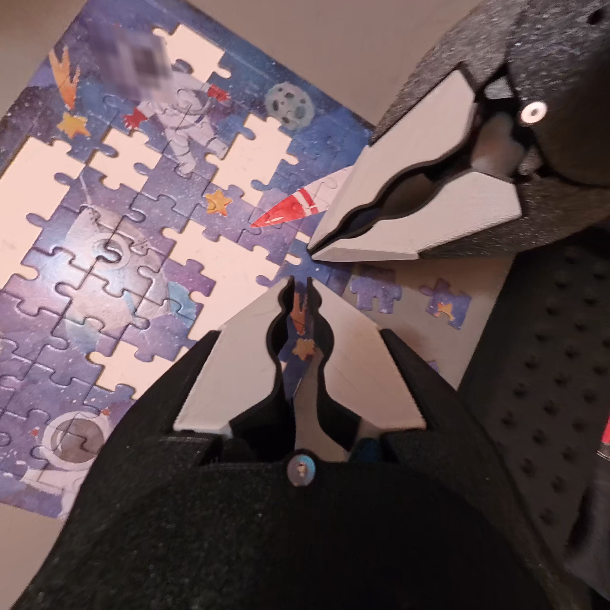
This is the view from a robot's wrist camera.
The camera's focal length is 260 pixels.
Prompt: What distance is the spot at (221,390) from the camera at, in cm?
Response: Approximately 7.2 centimetres.

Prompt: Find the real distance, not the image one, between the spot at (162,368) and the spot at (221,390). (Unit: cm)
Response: Approximately 9.9 centimetres.

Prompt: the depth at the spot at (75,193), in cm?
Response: Approximately 14.5 centimetres.

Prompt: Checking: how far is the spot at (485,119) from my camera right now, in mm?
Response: Approximately 112 millimetres.

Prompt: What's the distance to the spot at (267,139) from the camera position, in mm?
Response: Approximately 171 millimetres.

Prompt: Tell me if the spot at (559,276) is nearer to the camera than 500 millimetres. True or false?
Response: True.

